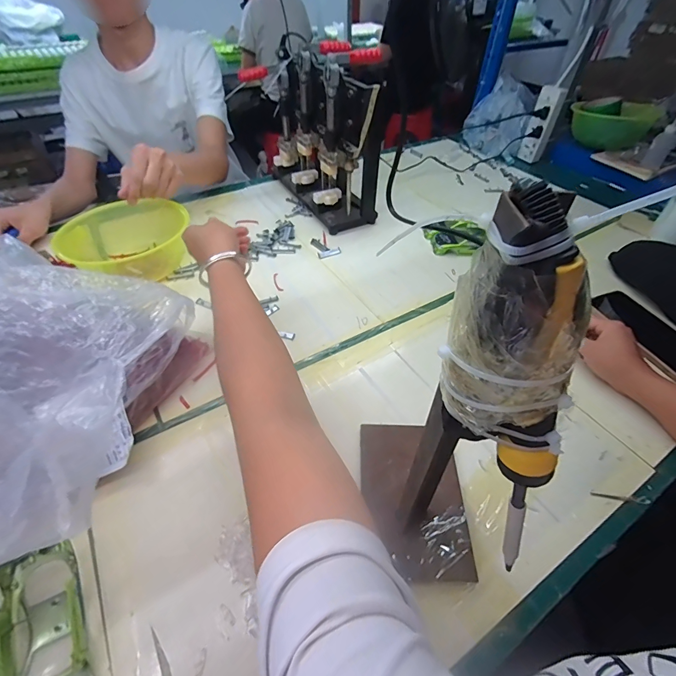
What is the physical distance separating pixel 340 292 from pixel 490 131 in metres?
0.74

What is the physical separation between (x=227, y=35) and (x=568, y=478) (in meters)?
2.60

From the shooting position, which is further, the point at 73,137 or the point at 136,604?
the point at 73,137

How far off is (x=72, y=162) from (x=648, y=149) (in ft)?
4.16

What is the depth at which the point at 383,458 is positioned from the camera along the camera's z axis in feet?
1.29

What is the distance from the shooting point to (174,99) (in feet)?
2.73

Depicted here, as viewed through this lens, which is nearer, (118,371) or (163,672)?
(118,371)

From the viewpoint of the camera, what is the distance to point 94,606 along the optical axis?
0.31 m

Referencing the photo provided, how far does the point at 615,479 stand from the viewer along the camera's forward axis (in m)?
0.38

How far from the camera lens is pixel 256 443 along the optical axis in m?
0.25

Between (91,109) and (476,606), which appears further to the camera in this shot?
(91,109)

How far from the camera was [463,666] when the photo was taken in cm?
28.6

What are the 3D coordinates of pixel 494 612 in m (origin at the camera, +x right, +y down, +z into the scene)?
(0.133, 0.234, 0.309)

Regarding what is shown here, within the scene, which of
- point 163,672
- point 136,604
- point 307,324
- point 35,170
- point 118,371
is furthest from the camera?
point 35,170

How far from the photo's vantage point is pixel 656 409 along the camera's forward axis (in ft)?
1.36

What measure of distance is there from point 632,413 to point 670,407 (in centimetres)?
3.8

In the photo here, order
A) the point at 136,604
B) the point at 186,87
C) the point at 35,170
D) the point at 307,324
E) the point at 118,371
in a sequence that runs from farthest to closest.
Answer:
the point at 35,170 → the point at 186,87 → the point at 307,324 → the point at 136,604 → the point at 118,371

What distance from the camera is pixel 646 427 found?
1.380ft

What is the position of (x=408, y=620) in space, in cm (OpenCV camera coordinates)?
(3.7, 14.7, 18.9)

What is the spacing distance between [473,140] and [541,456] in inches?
41.17

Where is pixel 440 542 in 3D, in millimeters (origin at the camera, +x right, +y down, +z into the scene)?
(94, 188, 332)

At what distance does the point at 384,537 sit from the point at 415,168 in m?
0.77

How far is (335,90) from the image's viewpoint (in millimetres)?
556
